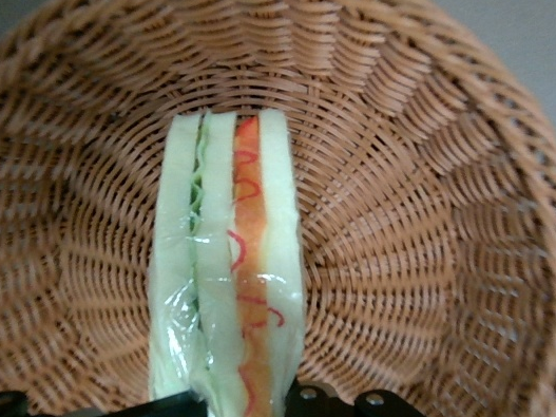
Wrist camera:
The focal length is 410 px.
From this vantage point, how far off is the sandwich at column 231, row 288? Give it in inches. 5.5in.
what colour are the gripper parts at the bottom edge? the gripper parts are black.
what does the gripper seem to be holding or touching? looks like the wrapped sandwich
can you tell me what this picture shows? a toy-looking sandwich in clear plastic wrap is inside a round woven brown basket, with parts of a gripper at the bottom edge.
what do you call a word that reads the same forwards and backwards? a palindrome
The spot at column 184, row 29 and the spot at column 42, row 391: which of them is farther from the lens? The spot at column 42, row 391.
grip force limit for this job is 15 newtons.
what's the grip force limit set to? 15 newtons
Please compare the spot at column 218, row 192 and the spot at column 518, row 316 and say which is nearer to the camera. The spot at column 218, row 192.
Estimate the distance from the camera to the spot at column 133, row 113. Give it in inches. 8.1in.
